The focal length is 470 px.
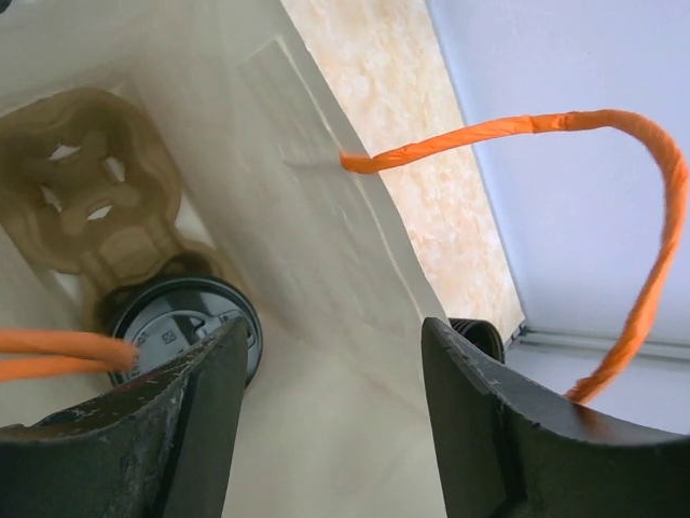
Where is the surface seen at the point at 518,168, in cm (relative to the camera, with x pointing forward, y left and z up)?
(68.0, -25.3, 13.2)

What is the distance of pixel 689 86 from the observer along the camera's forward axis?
50.1 centimetres

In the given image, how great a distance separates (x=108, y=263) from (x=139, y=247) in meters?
0.021

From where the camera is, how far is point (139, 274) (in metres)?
0.302

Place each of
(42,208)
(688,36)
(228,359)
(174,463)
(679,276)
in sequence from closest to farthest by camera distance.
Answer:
(174,463)
(228,359)
(42,208)
(688,36)
(679,276)

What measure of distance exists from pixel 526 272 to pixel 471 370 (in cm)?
71.3

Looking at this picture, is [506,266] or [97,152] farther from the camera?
[506,266]

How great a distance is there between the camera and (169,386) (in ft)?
0.290

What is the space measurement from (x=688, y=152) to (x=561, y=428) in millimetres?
609

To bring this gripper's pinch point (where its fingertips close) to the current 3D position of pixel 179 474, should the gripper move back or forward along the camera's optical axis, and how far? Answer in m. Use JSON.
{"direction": "back", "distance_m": 0.066}

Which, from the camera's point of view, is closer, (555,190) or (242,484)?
(242,484)

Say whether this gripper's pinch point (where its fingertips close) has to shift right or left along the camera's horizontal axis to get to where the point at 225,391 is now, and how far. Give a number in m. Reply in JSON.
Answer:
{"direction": "left", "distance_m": 0.027}

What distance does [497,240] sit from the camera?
27.89 inches

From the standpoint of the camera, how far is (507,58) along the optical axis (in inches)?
24.18

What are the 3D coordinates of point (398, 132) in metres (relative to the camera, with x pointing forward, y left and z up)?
(0.569, -0.065, 0.155)

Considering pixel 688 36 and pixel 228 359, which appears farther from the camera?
pixel 688 36

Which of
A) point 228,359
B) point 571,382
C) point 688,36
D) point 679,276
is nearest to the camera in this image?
point 228,359

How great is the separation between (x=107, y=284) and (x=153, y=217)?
0.051m

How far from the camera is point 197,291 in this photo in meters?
0.281

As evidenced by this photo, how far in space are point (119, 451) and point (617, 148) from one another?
657 millimetres

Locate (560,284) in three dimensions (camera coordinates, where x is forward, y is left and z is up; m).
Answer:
(0.727, -0.338, -0.040)

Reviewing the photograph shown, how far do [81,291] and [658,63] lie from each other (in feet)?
1.984

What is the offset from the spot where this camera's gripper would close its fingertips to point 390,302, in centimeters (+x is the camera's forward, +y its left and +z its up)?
(6.9, -2.5, 0.1)

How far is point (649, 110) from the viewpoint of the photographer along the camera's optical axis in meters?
0.536

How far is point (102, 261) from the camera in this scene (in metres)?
0.293

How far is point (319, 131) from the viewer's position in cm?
18.8

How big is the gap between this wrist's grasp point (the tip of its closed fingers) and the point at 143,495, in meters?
0.086
